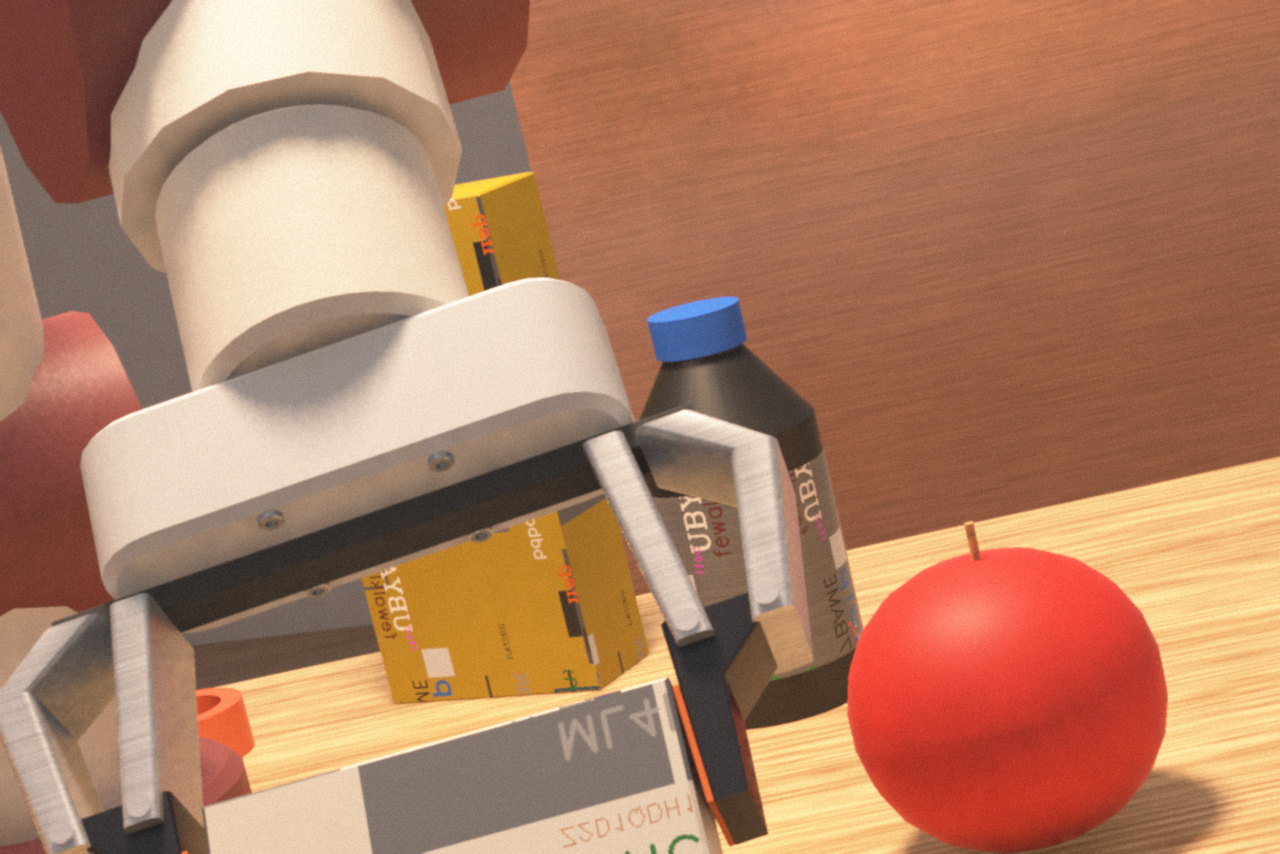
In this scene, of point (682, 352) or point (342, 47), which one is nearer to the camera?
point (342, 47)

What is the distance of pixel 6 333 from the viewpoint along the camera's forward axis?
32.53 inches

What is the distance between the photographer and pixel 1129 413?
80.35 inches

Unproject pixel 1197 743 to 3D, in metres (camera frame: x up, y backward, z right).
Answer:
(-0.089, -0.809, 0.157)

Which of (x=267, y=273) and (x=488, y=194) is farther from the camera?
(x=488, y=194)

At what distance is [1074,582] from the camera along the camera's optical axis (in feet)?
2.427

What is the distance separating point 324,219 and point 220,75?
1.52 inches

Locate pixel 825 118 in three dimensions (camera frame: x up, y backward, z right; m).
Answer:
(0.215, -2.006, 0.129)

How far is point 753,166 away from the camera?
2014mm

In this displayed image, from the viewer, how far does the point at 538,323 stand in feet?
1.789

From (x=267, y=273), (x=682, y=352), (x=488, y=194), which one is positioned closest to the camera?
(x=267, y=273)

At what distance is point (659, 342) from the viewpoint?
91.4 cm

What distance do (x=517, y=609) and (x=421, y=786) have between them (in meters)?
0.497

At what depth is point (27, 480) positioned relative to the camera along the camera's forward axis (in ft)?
2.710

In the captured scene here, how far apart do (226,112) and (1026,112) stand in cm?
147.9

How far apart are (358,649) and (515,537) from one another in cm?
344.2

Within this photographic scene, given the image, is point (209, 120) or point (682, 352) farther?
point (682, 352)

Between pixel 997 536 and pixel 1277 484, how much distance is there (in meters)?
0.105

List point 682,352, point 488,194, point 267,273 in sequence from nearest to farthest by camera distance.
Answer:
point 267,273, point 682,352, point 488,194

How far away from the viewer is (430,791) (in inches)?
20.02

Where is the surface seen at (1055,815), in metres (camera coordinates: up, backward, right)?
(-0.099, -0.731, 0.106)

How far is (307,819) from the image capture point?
20.11 inches

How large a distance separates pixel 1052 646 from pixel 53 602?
30.0cm
